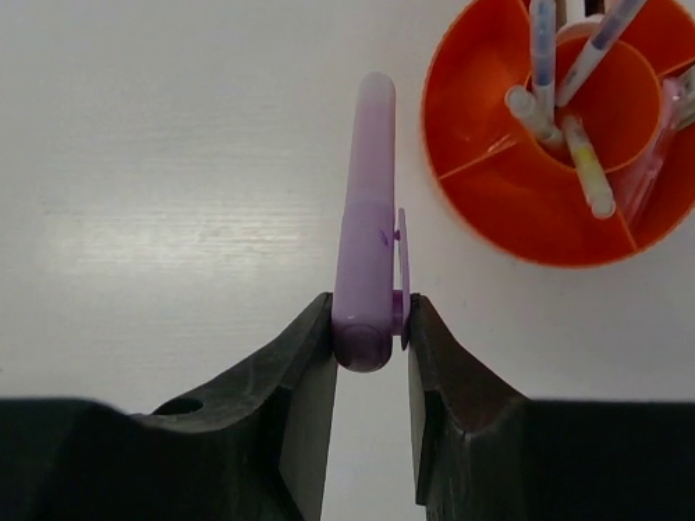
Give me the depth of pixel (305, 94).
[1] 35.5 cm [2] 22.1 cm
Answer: [1]
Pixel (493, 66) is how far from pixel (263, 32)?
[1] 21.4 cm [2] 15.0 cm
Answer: [2]
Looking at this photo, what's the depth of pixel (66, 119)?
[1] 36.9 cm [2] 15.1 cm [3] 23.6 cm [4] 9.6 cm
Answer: [1]
